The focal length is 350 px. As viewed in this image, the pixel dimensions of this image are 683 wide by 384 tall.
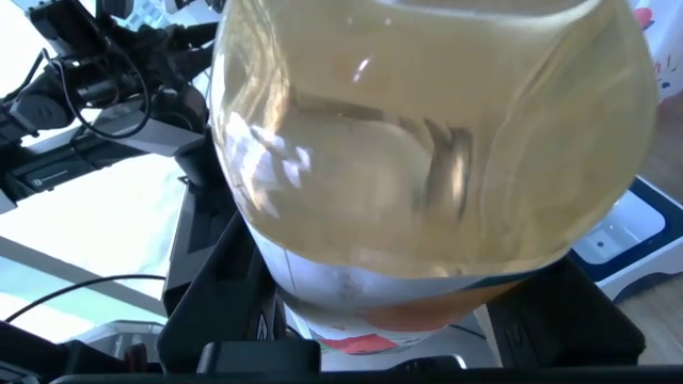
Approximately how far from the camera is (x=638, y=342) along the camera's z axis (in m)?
0.064

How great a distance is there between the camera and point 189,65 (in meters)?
0.474

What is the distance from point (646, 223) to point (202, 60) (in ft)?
1.741

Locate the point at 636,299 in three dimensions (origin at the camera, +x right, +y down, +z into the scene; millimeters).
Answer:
(257, 93, 296)

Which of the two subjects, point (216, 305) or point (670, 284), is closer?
point (216, 305)

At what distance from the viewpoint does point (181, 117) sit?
478mm

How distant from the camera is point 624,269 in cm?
26.7

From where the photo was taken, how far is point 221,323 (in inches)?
2.80

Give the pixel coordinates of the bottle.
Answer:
(428, 160)

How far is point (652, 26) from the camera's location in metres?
0.324

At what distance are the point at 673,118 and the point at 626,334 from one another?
0.452 metres

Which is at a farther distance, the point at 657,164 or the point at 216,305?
the point at 657,164

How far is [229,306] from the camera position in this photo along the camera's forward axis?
0.075 meters

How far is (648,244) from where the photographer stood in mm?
269

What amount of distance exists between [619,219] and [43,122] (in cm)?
65.3

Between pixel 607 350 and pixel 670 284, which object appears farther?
pixel 670 284

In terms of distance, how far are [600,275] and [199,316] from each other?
0.317 meters

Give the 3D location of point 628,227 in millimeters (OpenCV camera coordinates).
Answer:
(242, 31, 287)
